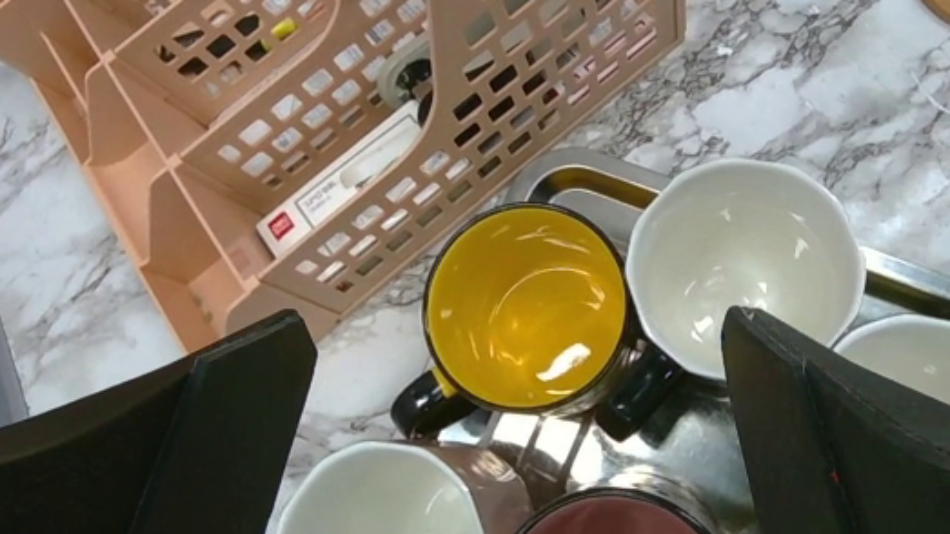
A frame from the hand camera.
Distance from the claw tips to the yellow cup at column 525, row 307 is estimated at 9.0 inches.
